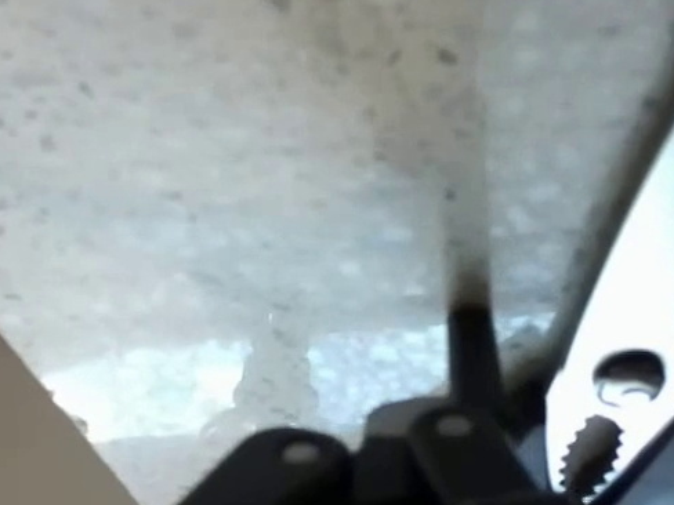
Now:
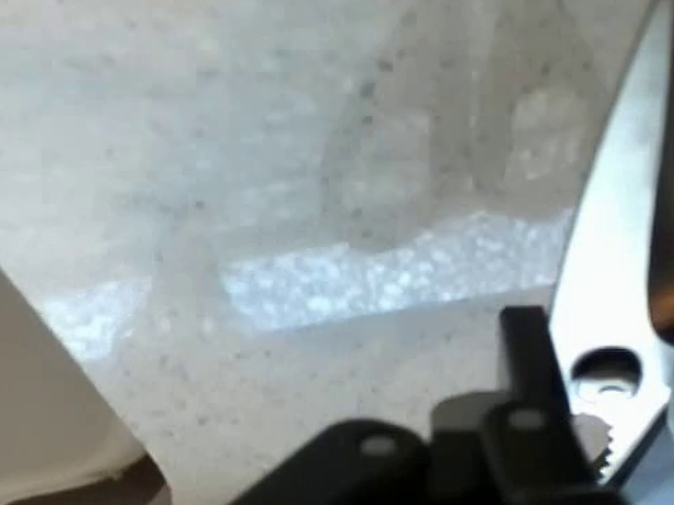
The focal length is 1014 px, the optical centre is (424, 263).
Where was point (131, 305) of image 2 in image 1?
hidden
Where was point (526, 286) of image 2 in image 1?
hidden
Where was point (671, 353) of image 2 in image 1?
moved
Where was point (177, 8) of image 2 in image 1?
[320, 233]
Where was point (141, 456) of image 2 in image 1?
out of view
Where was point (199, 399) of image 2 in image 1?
out of view
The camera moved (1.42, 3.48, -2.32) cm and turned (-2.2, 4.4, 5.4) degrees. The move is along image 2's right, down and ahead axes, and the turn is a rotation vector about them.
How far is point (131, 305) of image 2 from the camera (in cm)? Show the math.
Same point in image 1: hidden, so can't triangulate
Estimated depth ≈ 24.1 cm
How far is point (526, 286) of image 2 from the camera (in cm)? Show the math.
Same point in image 1: hidden, so can't triangulate
Estimated depth ≈ 25.7 cm
